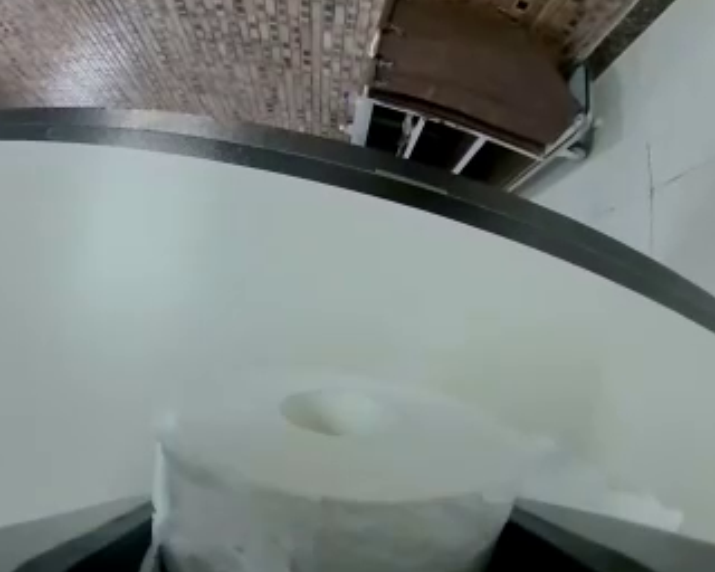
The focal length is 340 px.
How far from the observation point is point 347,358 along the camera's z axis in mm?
165

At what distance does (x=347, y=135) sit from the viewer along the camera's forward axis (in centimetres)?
250.9

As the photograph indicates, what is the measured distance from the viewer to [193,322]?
0.524 ft

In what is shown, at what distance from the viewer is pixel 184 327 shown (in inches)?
6.25

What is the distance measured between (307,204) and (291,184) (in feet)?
0.047

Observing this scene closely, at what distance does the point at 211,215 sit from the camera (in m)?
0.170

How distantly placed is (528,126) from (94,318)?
1725mm

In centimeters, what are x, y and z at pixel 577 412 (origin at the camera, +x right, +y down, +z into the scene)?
(13.2, 7.1, 17.4)

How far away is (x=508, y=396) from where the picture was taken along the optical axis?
0.560ft

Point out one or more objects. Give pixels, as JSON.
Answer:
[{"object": "toilet paper roll", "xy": [327, 566]}]

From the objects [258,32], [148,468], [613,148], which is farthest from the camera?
[258,32]

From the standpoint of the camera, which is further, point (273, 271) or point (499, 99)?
point (499, 99)

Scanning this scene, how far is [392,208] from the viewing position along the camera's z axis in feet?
0.593

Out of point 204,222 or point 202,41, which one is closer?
point 204,222

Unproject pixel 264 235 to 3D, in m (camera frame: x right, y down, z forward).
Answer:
(-0.047, -0.027, 0.171)

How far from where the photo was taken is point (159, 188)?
0.169 metres

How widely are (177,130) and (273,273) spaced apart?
0.108 m

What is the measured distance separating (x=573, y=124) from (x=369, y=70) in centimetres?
89.4
